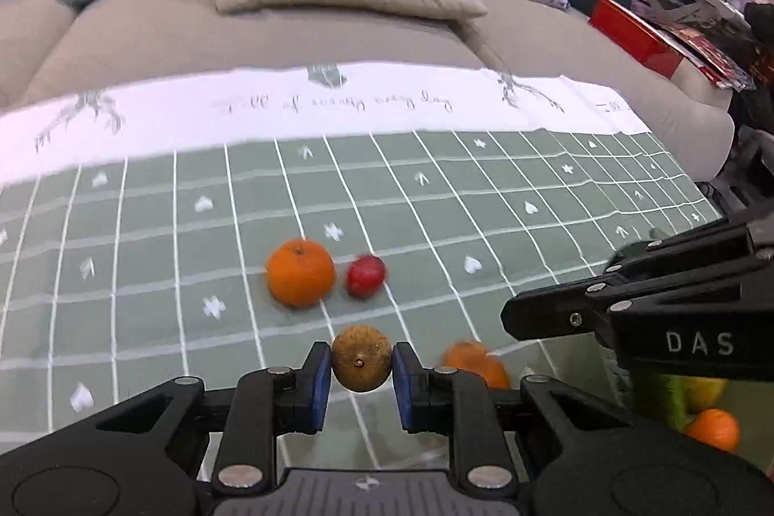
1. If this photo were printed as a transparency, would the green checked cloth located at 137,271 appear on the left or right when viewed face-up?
left
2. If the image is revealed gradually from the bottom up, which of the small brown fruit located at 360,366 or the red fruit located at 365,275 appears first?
the small brown fruit
